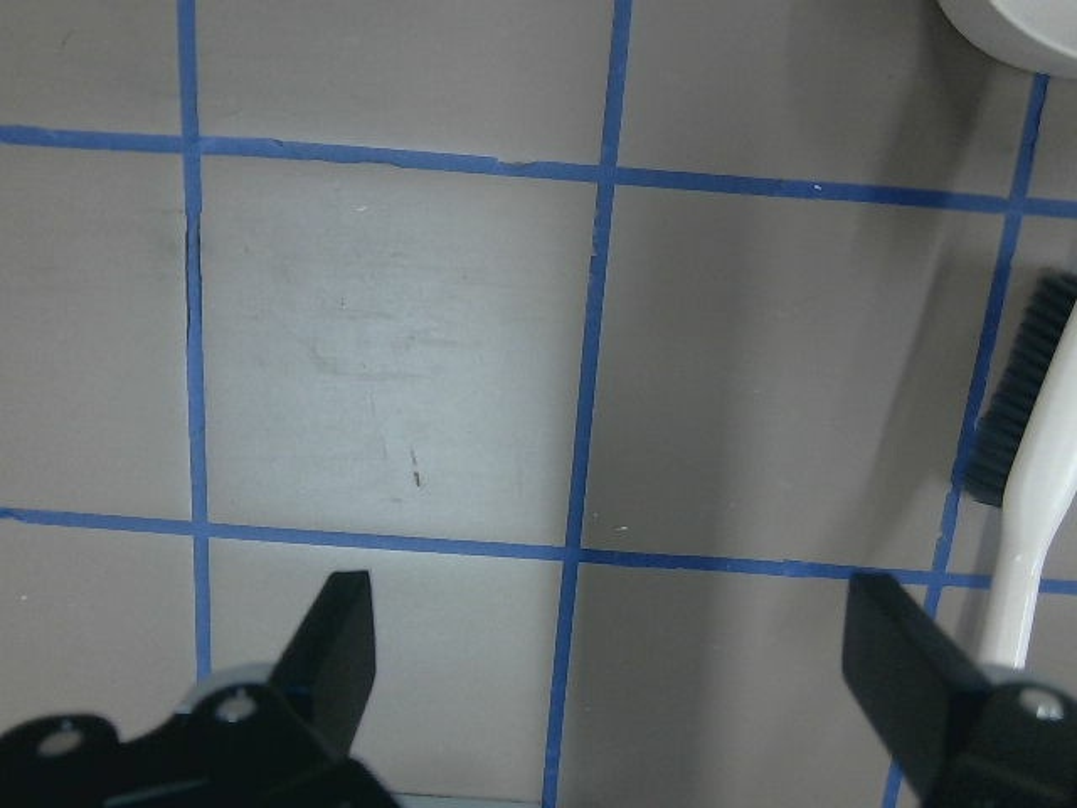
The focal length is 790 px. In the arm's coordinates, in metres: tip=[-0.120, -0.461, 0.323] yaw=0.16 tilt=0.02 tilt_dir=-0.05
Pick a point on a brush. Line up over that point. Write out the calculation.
Brush: pixel (1022, 462)
Spot straight below the gripper: (570, 353)
Gap right in the picture ≈ 0.248 m
Gap up in the picture ≈ -0.056 m
Picture right, in the arm's axes = (cos(yaw), sin(yaw)) = (cos(0.16), sin(0.16)) = (0.987, 0.159)
Picture up, in the arm's axes = (-sin(yaw), cos(yaw)) = (-0.159, 0.987)
Move = gap right × picture right + gap up × picture up = 0.248 × (0.987, 0.159) + (-0.056) × (-0.159, 0.987) = (0.254, -0.016) m
Goal = tip + move = (-0.120, -0.461) + (0.254, -0.016) = (0.134, -0.477) m
Distance to move = √(0.254² + (-0.016)²) = 0.255 m
Already lined up (within 0.02 m)? 0.255 ≥ 0.02, so no
